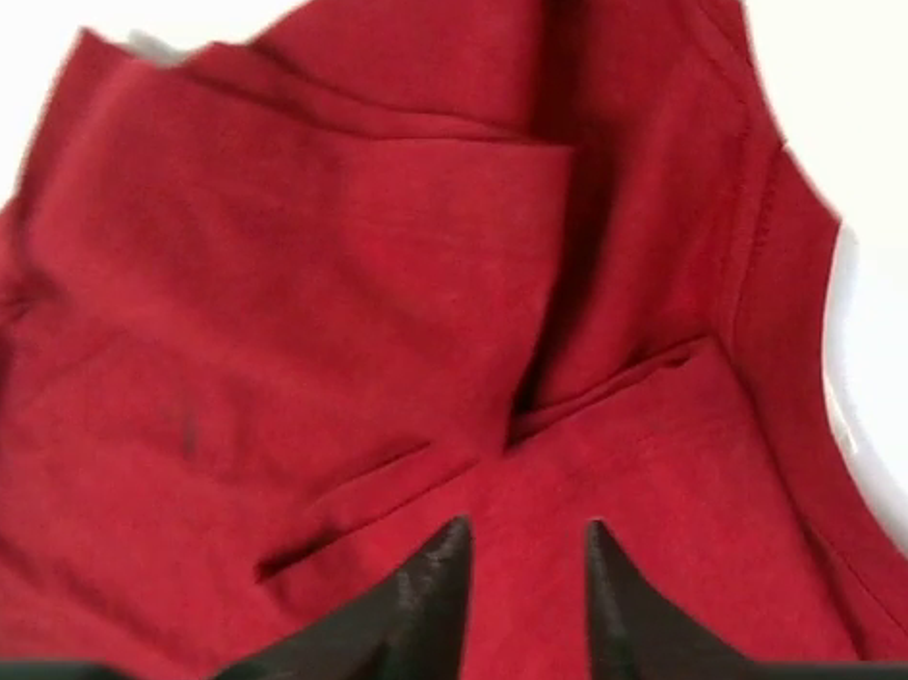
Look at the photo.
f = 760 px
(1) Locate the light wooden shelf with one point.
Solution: Not in view.
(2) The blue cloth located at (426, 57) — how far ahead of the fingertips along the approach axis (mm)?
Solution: No blue cloth visible.
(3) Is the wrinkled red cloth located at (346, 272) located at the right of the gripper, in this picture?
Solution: No.
